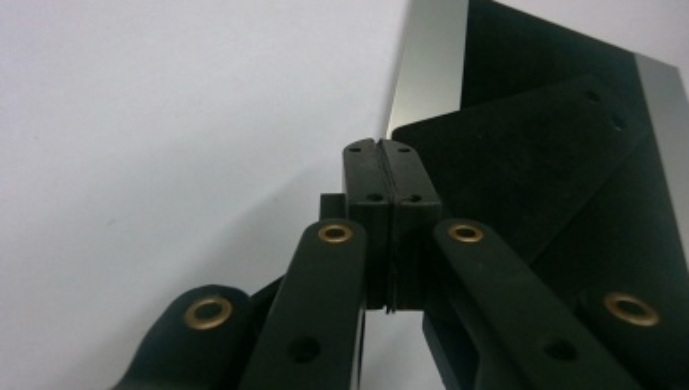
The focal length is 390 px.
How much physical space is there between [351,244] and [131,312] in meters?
0.073

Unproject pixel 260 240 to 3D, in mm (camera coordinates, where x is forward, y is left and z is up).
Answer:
(125, 27, -15)

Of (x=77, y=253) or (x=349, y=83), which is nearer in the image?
(x=77, y=253)

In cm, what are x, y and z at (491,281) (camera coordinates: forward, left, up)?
(6.4, -2.4, -1.4)

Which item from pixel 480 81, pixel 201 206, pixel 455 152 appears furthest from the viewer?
pixel 480 81

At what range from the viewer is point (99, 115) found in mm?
133

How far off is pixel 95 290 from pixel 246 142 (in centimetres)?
6.5

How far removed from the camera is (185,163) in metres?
0.132

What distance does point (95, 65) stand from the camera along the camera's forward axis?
0.466 feet

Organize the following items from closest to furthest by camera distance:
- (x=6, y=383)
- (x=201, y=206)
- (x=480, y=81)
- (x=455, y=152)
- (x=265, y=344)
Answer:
(x=265, y=344) < (x=6, y=383) < (x=201, y=206) < (x=455, y=152) < (x=480, y=81)

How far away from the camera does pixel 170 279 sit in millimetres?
114

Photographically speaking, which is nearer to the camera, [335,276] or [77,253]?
[335,276]

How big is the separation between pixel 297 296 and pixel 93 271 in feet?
0.266

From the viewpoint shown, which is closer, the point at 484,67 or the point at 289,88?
the point at 289,88

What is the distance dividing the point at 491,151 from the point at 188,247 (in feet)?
0.396

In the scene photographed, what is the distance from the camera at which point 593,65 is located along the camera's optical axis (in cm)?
20.9

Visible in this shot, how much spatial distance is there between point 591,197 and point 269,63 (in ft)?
0.480

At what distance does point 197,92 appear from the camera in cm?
14.7

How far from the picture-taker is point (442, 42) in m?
0.192

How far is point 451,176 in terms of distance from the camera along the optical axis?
14.5 cm

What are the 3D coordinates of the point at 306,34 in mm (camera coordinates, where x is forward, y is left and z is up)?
(173, 17, 72)

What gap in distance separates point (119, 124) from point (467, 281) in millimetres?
126

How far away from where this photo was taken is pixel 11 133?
124 millimetres
